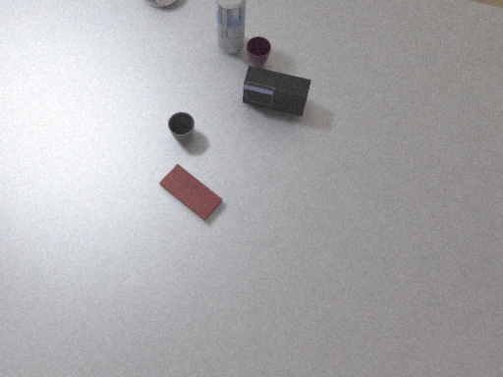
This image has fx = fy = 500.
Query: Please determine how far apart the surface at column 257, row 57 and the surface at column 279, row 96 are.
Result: 9.4 cm
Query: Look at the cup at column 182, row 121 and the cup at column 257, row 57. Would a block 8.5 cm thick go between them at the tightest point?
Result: yes
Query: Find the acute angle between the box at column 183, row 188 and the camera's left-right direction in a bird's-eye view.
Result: 39°
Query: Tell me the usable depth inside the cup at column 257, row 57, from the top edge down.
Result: 4.5 cm
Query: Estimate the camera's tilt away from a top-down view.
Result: 21°
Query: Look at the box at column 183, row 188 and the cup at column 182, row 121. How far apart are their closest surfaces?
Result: 4.5 cm
